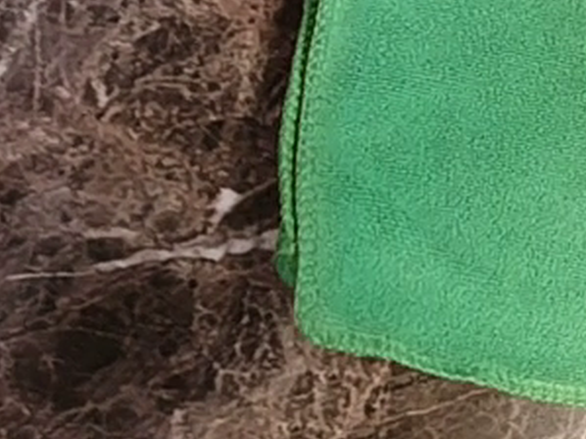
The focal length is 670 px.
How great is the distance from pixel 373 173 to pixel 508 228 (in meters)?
0.04

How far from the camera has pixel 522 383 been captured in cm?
17.8

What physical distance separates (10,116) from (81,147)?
3.0cm

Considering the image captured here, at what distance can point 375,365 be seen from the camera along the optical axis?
7.87 inches

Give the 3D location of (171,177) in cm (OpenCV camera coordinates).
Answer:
(-3.8, -1.3, 20.8)

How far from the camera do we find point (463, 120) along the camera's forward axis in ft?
0.61

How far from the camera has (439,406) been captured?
0.20 metres

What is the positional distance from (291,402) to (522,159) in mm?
99

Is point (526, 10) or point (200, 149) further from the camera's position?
point (200, 149)

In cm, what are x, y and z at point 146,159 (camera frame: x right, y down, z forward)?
(-4.6, -1.9, 20.9)

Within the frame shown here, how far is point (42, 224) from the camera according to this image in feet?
0.69

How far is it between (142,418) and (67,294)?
4.7 centimetres

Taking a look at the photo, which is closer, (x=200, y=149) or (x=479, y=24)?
(x=479, y=24)

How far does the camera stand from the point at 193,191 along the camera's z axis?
0.679 ft

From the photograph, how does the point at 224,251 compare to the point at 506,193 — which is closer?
the point at 506,193

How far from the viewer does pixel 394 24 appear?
0.19 metres

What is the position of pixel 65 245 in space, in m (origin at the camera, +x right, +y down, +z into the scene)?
(-0.073, 0.009, 0.209)

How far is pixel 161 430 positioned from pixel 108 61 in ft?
0.40

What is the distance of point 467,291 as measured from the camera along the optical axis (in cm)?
18.1

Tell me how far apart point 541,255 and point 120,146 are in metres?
0.13

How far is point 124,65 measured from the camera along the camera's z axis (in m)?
0.21
